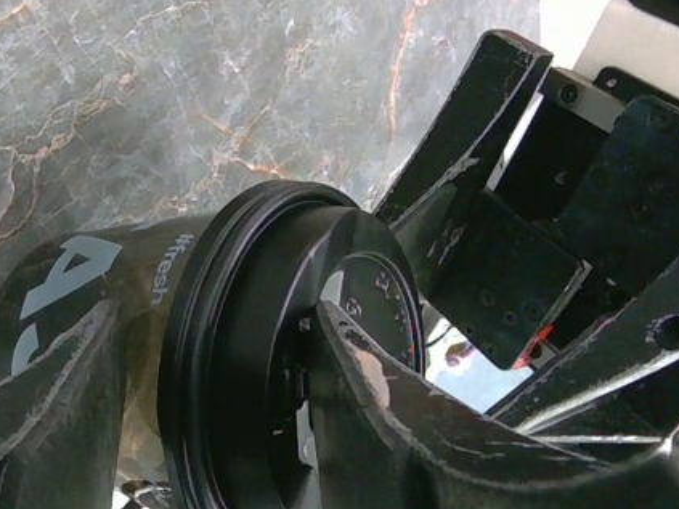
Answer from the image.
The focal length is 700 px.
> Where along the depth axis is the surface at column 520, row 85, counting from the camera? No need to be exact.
about 215 mm
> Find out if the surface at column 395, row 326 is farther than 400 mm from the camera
no
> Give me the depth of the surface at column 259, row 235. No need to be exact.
about 145 mm
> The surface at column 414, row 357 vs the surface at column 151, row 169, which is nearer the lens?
the surface at column 414, row 357
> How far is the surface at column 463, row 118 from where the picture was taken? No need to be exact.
about 224 mm
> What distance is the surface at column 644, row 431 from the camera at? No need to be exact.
about 207 mm
